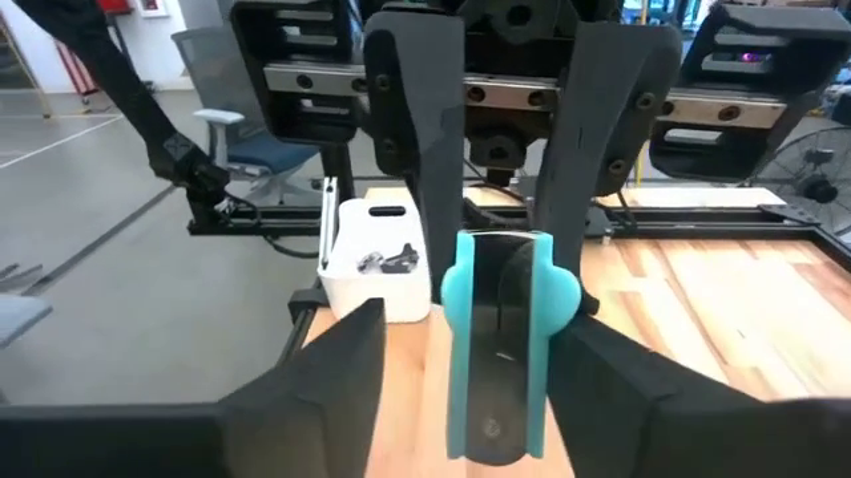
How far are the gripper fingertips from the teal stapler remover located at column 499, row 337? [inches]
Answer: 0.7 inches
